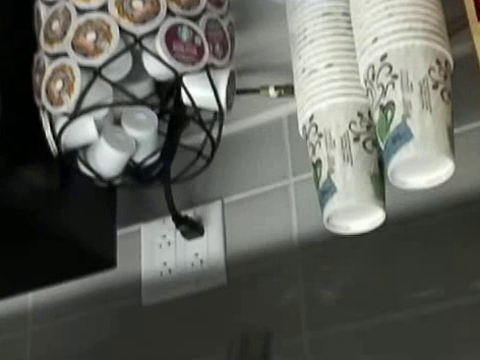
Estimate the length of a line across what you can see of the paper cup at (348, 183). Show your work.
Actual size ≈ 12.5 cm
Edge pixels: (331, 105), (360, 233)
Size in the image = √((360 − 331)² + (233 − 105)²) = 131 px
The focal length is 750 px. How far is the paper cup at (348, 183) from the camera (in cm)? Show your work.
Depth = focal length × actual size / size in the image = 750 × 12.5 / 131 = 71.6 cm
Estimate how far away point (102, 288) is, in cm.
95.3
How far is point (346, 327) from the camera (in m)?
0.819
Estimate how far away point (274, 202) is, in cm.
90.3
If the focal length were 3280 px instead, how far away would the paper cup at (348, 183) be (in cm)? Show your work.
Depth = focal length × actual size / size in the image = 3280 × 12.5 / 131 = 313.0 cm
